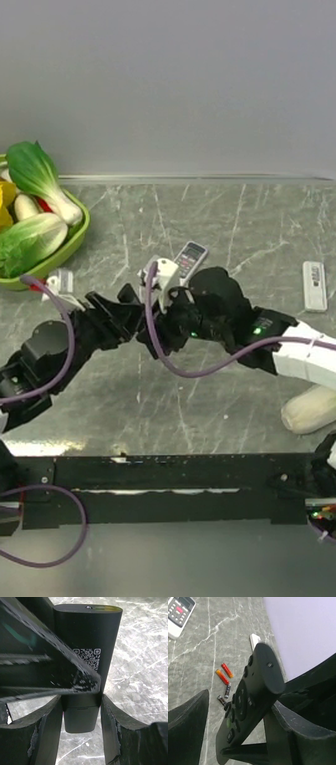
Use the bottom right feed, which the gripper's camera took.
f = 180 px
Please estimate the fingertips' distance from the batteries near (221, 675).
28.1 cm
